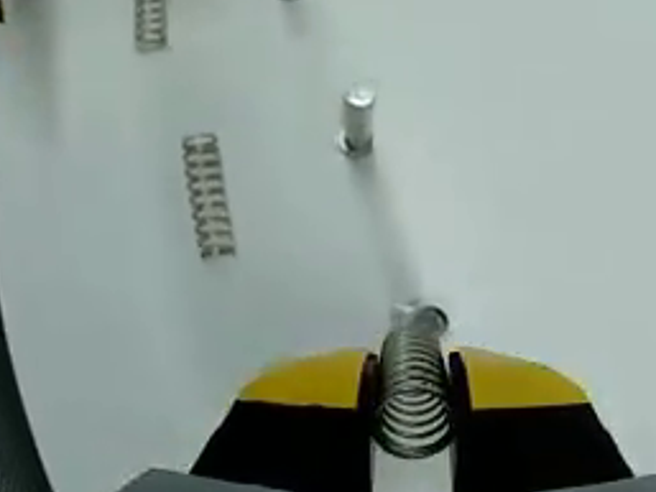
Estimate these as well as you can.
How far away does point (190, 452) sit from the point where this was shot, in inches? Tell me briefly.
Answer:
In camera coordinates, point (190, 452) has a depth of 8.6 in.
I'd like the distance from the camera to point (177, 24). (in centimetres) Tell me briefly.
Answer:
From where the picture was taken, point (177, 24) is about 24.4 cm away.
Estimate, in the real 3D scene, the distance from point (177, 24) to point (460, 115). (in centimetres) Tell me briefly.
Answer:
Taking depth into account, point (177, 24) and point (460, 115) are 14.5 cm apart.
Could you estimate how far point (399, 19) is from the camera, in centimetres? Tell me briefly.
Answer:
Point (399, 19) lies at roughly 24.0 cm from the camera.
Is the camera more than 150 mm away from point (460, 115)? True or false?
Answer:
true
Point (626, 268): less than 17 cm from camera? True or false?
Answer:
false
